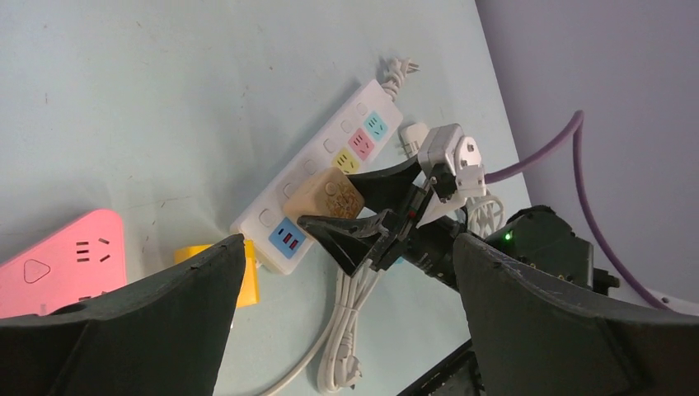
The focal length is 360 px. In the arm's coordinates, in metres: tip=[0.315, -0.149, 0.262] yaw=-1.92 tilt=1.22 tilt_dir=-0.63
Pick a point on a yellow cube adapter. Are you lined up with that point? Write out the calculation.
Yellow cube adapter: pixel (248, 297)
Going straight down, the gripper lands at: (195, 271)
Gap right in the picture ~ 0.034 m
Gap up in the picture ~ -0.024 m
Picture right, in the arm's axes = (cos(yaw), sin(yaw)) = (cos(-1.92), sin(-1.92)) = (-0.342, -0.940)
Picture up, in the arm's axes = (-sin(yaw), cos(yaw)) = (0.940, -0.342)
Move = gap right * picture right + gap up * picture up = 0.034 * (-0.342, -0.940) + (-0.024) * (0.940, -0.342) = (-0.034, -0.024) m
Goal = tip + move = (0.315, -0.149) + (-0.034, -0.024) = (0.281, -0.173) m
Length of the move = sqrt((-0.034)**2 + (-0.024)**2) = 0.042 m
Lined up (within 0.02 m)? 0.042 >= 0.02, so no
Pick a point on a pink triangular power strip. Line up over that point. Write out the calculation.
Pink triangular power strip: pixel (71, 268)
Going straight down, the gripper lands at: (195, 271)
Gap right in the picture ~ -0.098 m
Gap up in the picture ~ -0.003 m
Picture right, in the arm's axes = (cos(yaw), sin(yaw)) = (cos(-1.92), sin(-1.92)) = (-0.342, -0.940)
Picture up, in the arm's axes = (-sin(yaw), cos(yaw)) = (0.940, -0.342)
Move = gap right * picture right + gap up * picture up = -0.098 * (-0.342, -0.940) + (-0.003) * (0.940, -0.342) = (0.031, 0.093) m
Goal = tip + move = (0.315, -0.149) + (0.031, 0.093) = (0.346, -0.056) m
Length of the move = sqrt(0.031**2 + 0.093**2) = 0.098 m
Lined up to begin with (within 0.02 m)? 0.098 >= 0.02, so no
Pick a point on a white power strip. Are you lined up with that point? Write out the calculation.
White power strip: pixel (345, 146)
Going straight down, the gripper lands at: (195, 271)
Gap right in the picture ~ 0.159 m
Gap up in the picture ~ 0.161 m
Picture right, in the arm's axes = (cos(yaw), sin(yaw)) = (cos(-1.92), sin(-1.92)) = (-0.342, -0.940)
Picture up, in the arm's axes = (-sin(yaw), cos(yaw)) = (0.940, -0.342)
Move = gap right * picture right + gap up * picture up = 0.159 * (-0.342, -0.940) + 0.161 * (0.940, -0.342) = (0.097, -0.205) m
Goal = tip + move = (0.315, -0.149) + (0.097, -0.205) = (0.412, -0.354) m
Length of the move = sqrt(0.097**2 + (-0.205)**2) = 0.227 m
Lined up (within 0.02 m)? 0.227 >= 0.02, so no
